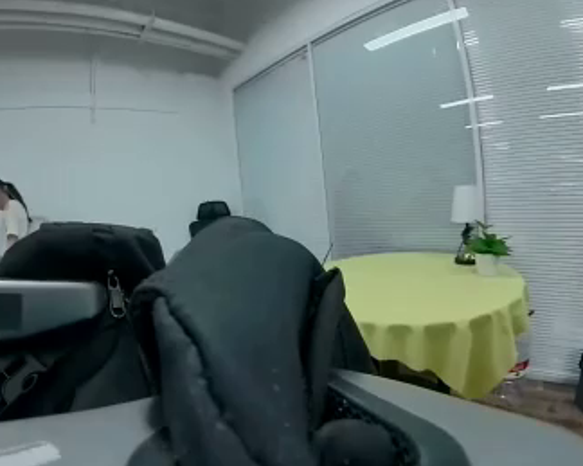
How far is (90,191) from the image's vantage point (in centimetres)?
211.9

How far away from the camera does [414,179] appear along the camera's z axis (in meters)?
1.579

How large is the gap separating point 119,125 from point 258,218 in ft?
5.341

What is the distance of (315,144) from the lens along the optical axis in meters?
2.095

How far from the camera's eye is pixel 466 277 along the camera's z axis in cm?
102.0

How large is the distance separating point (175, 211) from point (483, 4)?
2939 millimetres

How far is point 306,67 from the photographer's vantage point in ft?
6.682

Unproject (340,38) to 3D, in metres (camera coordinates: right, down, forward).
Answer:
(0.360, -1.472, 1.766)

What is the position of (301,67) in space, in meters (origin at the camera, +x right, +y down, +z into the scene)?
(0.072, -1.398, 2.076)

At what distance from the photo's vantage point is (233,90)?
2774 mm

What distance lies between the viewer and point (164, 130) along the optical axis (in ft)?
8.191

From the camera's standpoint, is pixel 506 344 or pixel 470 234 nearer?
pixel 506 344

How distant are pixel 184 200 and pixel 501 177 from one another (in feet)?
8.644

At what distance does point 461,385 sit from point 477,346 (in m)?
0.132

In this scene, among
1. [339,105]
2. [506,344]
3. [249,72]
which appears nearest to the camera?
[506,344]

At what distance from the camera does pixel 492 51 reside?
1.107 meters

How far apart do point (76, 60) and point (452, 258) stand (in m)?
3.436

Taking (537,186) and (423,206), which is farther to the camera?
(423,206)

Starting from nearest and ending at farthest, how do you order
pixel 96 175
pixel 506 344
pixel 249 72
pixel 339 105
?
1. pixel 506 344
2. pixel 339 105
3. pixel 96 175
4. pixel 249 72

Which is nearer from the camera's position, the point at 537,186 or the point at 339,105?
the point at 537,186

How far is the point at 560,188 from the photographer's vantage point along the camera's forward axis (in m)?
1.009

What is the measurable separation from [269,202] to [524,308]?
2192 mm

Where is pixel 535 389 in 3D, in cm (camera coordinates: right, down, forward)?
(133.0, 88.3, 105.7)
